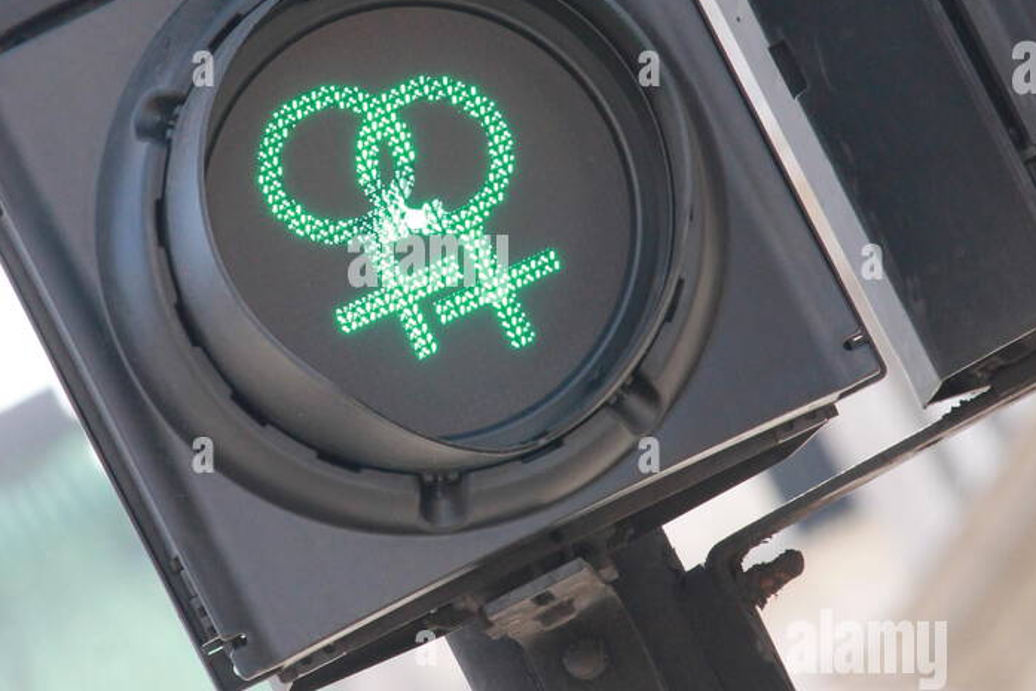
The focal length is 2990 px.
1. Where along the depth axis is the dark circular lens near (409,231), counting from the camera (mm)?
I'd estimate 1086 mm.
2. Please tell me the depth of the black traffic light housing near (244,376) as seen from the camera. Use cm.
It's roughly 109.0 cm from the lens.
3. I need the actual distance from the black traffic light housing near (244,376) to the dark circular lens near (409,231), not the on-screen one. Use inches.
It comes to 3.2 in.
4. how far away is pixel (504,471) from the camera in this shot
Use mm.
The depth is 1098 mm.
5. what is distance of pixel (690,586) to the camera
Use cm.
It's roughly 129.8 cm from the lens.
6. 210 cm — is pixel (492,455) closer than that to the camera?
Yes
